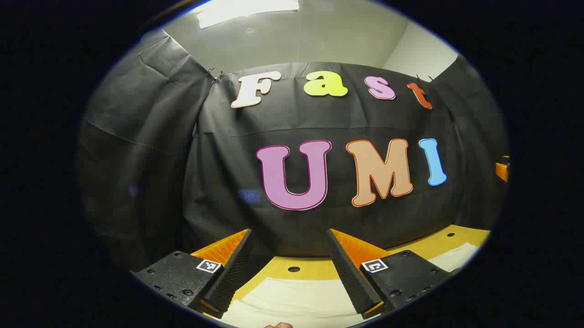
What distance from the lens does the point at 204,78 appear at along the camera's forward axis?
669 millimetres

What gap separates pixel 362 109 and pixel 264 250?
35.31 inches

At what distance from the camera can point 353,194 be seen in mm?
530

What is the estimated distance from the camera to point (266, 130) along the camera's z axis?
629 millimetres

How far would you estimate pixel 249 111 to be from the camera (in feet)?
2.164

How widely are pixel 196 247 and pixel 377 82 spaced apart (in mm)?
1492

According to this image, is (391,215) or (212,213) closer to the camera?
(391,215)

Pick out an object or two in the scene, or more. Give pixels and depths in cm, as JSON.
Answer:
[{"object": "desk", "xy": [315, 269], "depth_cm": 48.1}]

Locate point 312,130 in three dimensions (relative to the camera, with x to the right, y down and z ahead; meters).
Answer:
(0.090, -0.179, 0.596)

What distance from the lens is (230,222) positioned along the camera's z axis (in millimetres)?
600

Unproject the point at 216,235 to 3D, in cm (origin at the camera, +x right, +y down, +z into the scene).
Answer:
(-37.0, 38.3, 58.3)

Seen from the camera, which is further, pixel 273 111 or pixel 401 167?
pixel 273 111

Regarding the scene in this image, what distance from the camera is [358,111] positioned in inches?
23.12

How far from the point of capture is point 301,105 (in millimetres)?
631

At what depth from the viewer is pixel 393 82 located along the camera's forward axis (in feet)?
1.969

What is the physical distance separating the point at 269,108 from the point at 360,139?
0.453 meters

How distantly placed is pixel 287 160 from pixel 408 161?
562mm
